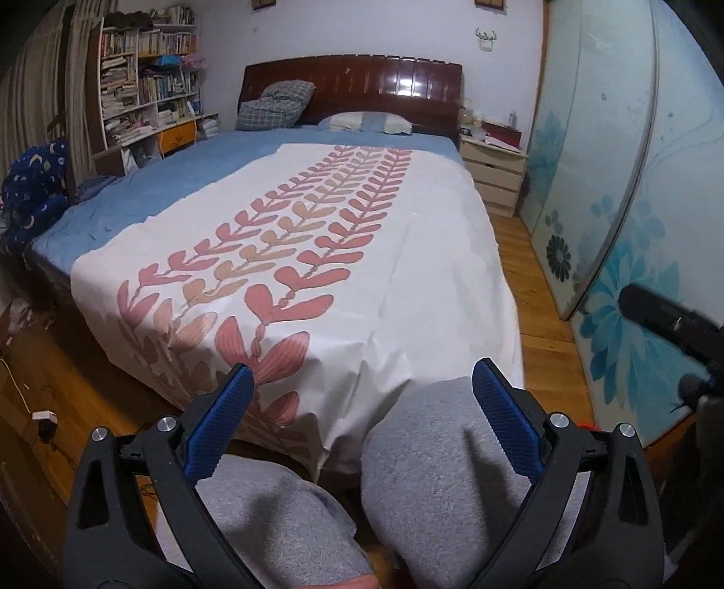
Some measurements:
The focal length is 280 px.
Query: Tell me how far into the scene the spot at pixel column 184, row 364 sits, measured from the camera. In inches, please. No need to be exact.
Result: About 11 inches from the camera.
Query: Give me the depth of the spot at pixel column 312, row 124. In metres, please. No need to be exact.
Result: Somewhere near 1.85 metres.
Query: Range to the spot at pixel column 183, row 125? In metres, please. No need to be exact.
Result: 1.65 metres, roughly.
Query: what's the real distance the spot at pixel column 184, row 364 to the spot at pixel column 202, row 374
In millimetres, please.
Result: The distance is about 31 millimetres.
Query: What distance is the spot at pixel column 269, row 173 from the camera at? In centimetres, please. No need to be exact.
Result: 85 centimetres, roughly.
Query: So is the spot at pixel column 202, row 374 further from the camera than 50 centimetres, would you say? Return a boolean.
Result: False
